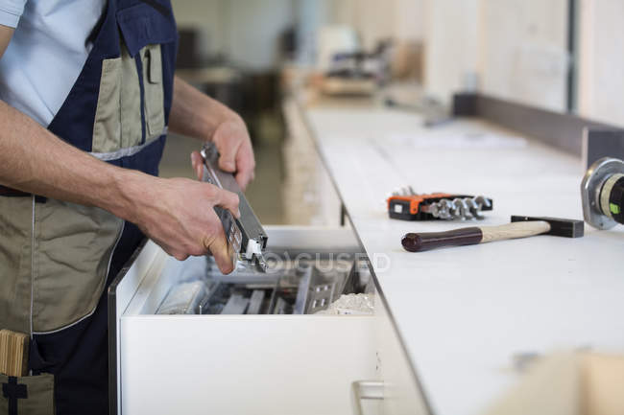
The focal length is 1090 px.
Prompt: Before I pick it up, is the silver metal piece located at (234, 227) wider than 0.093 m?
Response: No

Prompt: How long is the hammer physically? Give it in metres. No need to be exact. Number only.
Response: 0.3

